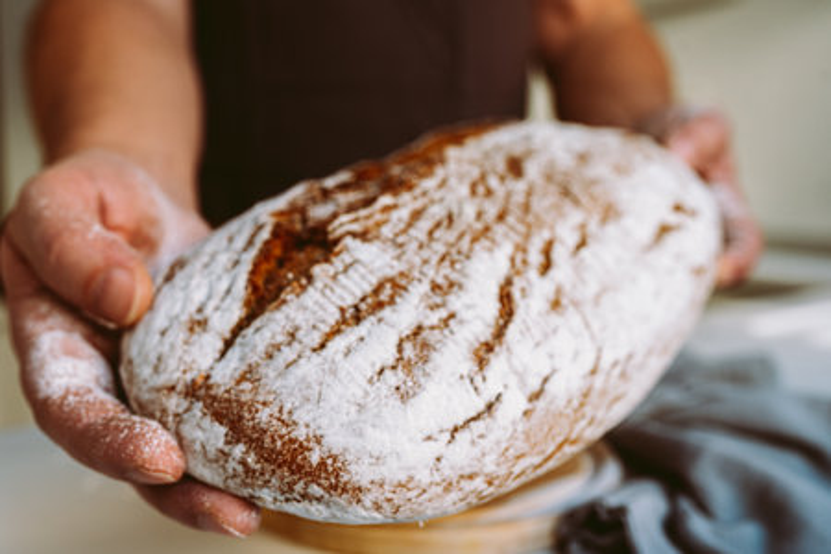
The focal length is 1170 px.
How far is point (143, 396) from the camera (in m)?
0.512
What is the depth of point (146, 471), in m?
0.479
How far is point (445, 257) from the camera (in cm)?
52.9
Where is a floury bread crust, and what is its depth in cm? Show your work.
Pixel: (427, 322)
Endpoints: (139, 410), (715, 222)
Size in pixels = sqrt((715 - 139)^2 + (410 - 222)^2) = 606 px
Physical size ≈ 27.0 cm
Depth = focal length * physical size / size in pixels = 1170 * 27.0 / 606 = 52.1 cm
